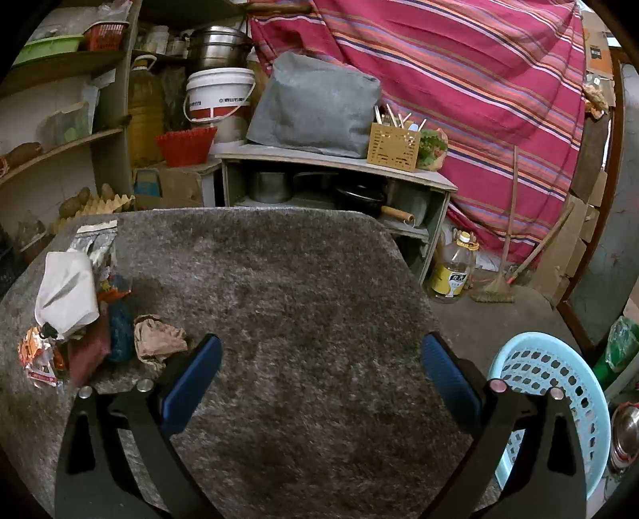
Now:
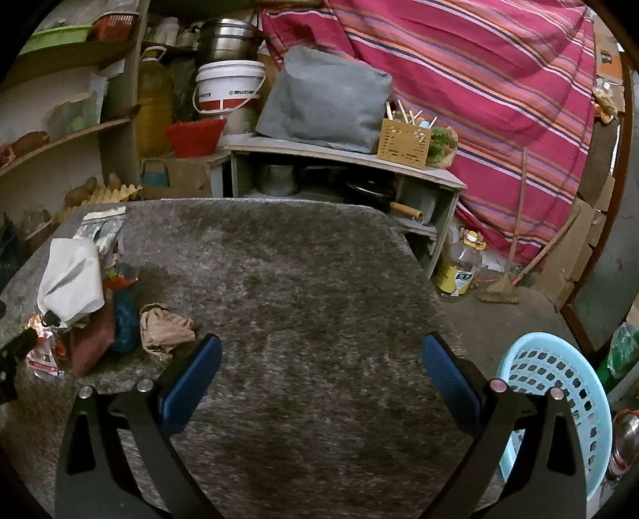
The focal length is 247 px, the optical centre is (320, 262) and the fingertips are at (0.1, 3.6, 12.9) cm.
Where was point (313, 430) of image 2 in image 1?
[304, 436]
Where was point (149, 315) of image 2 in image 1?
[143, 326]
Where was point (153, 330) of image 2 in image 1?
[147, 340]
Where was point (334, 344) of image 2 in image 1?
[323, 351]
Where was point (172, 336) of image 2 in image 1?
[165, 346]
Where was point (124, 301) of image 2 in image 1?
[118, 313]
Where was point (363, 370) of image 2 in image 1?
[352, 376]
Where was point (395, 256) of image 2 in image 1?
[385, 262]
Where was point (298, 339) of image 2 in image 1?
[287, 346]
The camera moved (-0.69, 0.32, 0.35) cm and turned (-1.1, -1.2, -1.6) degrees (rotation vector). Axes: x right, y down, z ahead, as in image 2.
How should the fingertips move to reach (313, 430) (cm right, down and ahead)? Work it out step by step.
Same point in image 1: (304, 436)
Lens distortion: too large to triangulate
Depth ≈ 13.9 cm
Right of the camera ≈ -0.5 cm
Down from the camera ≈ 11.5 cm
From the fingertips = (right, down, depth) − fingertips = (-0.5, 11.5, 13.9) − (0.1, 3.6, 12.9) = (-0.6, 7.9, 1.0) cm
If I closed now, would that point be between the fingertips? no
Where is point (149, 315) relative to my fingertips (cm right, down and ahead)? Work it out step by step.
Same point in image 1: (143, 326)
Lens distortion: too large to triangulate
Depth ≈ 16.1 cm
Right of the camera ≈ -13.8 cm
Down from the camera ≈ 4.3 cm
From the fingertips = (right, down, depth) − fingertips = (-13.8, 4.3, 16.1) − (0.1, 3.6, 12.9) = (-13.9, 0.7, 3.2) cm
If I closed now, would that point be between the fingertips? no
